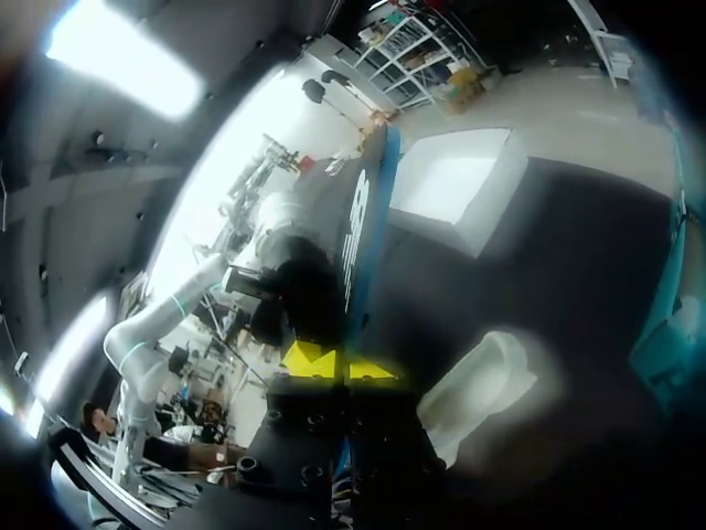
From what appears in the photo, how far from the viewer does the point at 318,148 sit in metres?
4.211

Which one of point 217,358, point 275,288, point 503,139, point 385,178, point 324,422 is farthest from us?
point 217,358

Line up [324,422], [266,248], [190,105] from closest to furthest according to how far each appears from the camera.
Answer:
1. [324,422]
2. [266,248]
3. [190,105]

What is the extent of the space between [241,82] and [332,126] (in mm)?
2203

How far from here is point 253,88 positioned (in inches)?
132.61

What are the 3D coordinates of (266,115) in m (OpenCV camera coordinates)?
(-1.561, -2.992, 3.691)

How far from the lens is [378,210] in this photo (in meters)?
0.092

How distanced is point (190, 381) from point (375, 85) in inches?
273.23

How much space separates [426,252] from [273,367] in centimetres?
261.2

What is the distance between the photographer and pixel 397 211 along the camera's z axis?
1.774 feet

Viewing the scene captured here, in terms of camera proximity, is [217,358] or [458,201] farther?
[217,358]

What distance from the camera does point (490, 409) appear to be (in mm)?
190

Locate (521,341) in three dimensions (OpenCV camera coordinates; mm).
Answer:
(258, 109, 258)

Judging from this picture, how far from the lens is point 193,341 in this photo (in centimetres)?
475.2

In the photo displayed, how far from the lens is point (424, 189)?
0.484 m

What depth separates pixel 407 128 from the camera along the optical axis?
3410mm

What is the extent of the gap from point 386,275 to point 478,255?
0.256 m

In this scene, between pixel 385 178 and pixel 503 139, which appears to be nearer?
pixel 385 178

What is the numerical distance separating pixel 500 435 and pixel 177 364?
4.686 m

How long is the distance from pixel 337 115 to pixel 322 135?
0.535 meters

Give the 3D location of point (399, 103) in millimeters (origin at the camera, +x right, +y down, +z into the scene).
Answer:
(1164, -3530, 4013)

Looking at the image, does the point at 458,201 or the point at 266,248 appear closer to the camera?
the point at 266,248

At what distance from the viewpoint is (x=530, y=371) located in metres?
0.223
